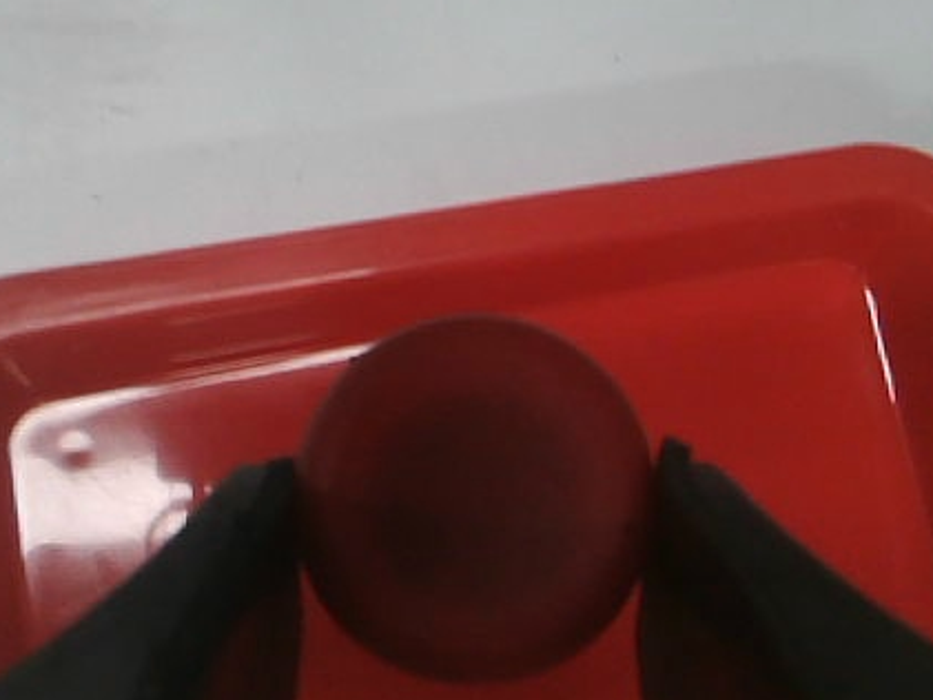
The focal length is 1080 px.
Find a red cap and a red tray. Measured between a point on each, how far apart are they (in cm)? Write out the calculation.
Red cap: at (475, 495), depth ≈ 11.2 cm
Red tray: at (825, 204), depth ≈ 26.4 cm
Offset in the image plane ≈ 9.5 cm
Depth offset = 26.4 - 11.2 = 15.2 cm
Distance = √(offset in the image plane² + depth offset²) = √(9.5² + 15.2²) = 17.9 cm
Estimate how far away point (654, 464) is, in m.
0.119
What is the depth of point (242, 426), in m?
0.255
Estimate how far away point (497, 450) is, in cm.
11.3
